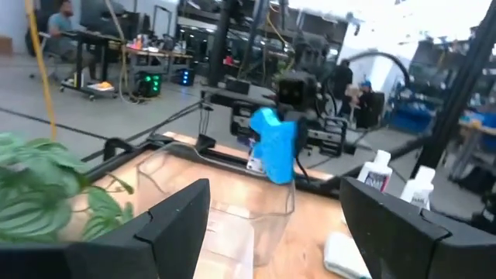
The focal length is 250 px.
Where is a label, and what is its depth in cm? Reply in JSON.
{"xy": [376, 179], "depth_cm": 53.8}
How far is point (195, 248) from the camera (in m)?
0.087
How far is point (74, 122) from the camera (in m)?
2.880
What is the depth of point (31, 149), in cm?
29.7
